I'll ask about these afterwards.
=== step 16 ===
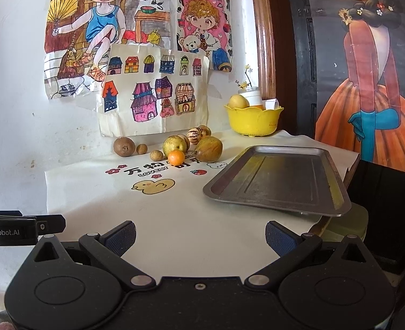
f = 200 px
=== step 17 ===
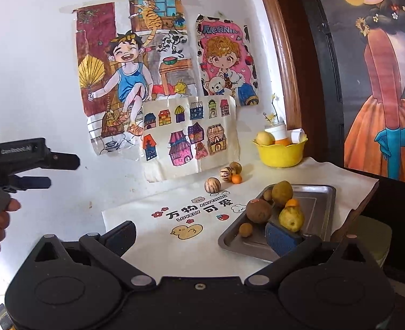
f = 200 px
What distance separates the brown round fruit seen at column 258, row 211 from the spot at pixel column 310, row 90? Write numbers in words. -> Twenty-five inches
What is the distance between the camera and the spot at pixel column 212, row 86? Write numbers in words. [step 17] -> Twenty-seven inches
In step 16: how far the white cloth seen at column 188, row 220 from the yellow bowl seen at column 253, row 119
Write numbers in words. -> Eighteen inches
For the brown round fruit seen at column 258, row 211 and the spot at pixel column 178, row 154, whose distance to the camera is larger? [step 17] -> The spot at pixel column 178, row 154
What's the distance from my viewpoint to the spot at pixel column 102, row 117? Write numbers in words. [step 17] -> Twenty-one inches
